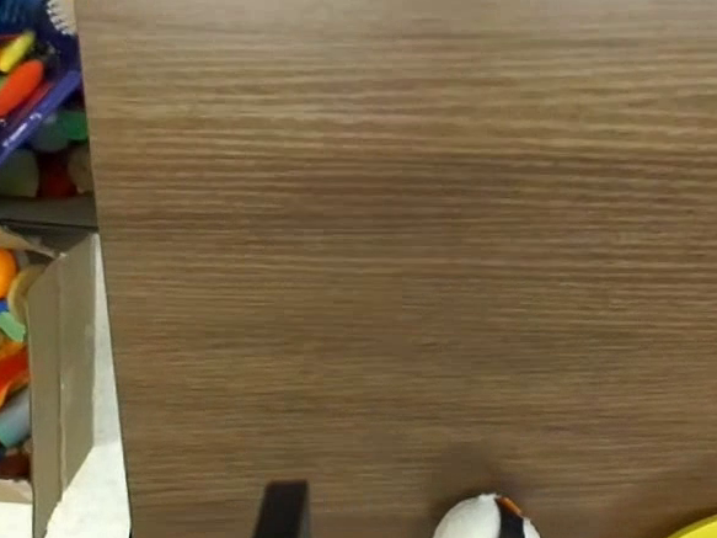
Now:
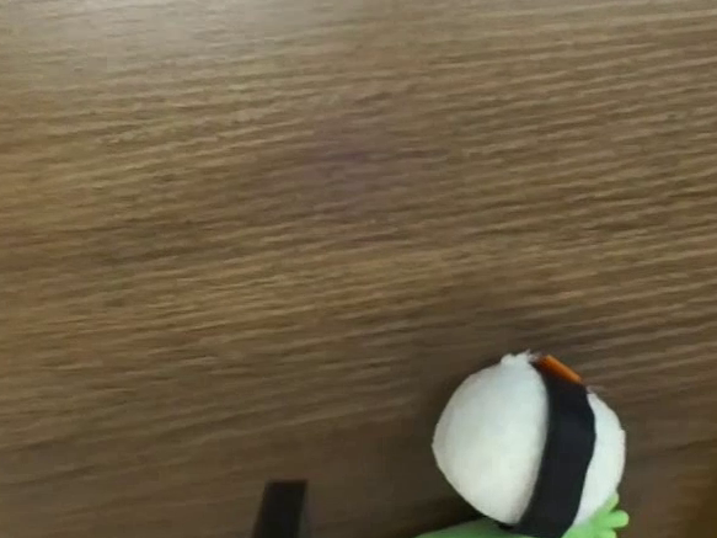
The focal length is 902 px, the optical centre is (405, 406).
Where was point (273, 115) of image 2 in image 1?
[371, 346]
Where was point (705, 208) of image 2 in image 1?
[608, 424]
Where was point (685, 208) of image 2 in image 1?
[597, 423]
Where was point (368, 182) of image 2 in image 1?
[418, 387]
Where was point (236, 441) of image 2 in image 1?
[319, 515]
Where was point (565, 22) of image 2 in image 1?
[541, 318]
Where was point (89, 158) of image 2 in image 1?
[265, 355]
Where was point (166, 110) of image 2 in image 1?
[312, 336]
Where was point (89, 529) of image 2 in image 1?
out of view
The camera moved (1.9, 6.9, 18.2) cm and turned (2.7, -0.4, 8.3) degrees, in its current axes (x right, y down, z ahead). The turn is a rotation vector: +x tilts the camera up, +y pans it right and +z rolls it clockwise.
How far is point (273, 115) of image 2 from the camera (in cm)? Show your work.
In image 1: (371, 346)
Lens distortion: small
Corrected for the turn = (371, 346) rotated by (-2.7, 0.4, -8.3) degrees = (372, 394)
Disparity in y = 394 - 115 = 279 px
Pixels from centre = 394 - 406 = -12 px
Depth = (focal length * move down - pixels from centre * move ahead) / disparity = (902 * 6.9 - (-12) * 18.2) / 279 = (6223.8 - (-218.4)) / 279 = 6442.2 / 279 = 23.1 cm
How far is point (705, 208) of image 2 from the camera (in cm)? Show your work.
In image 1: (608, 424)
Lens distortion: small
Corrected for the turn = (608, 424) rotated by (-2.7, 0.4, -8.3) degrees = (618, 436)
Disparity in y = 436 - 208 = 228 px
Pixels from centre = 436 - 406 = 30 px
Depth = (focal length * move down - pixels from centre * move ahead) / disparity = (902 * 6.9 - 30 * 18.2) / 228 = (6223.8 - 546) / 228 = 5677.8 / 228 = 24.9 cm
